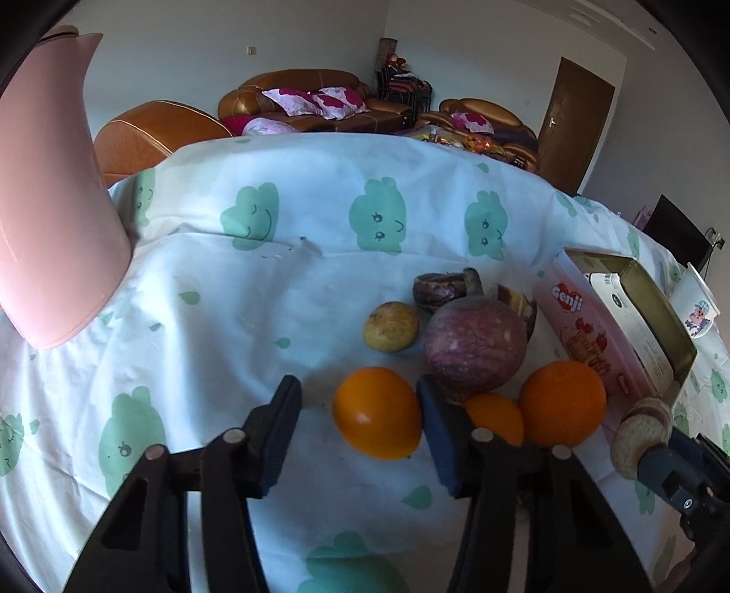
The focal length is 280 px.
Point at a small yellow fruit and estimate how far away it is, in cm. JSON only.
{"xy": [389, 325], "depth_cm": 13.5}
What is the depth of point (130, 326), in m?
0.130
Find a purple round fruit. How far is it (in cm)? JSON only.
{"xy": [474, 346], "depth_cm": 10.8}
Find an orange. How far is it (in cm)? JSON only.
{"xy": [376, 412], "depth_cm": 9.6}
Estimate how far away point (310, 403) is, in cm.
12.3
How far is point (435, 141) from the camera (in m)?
1.559
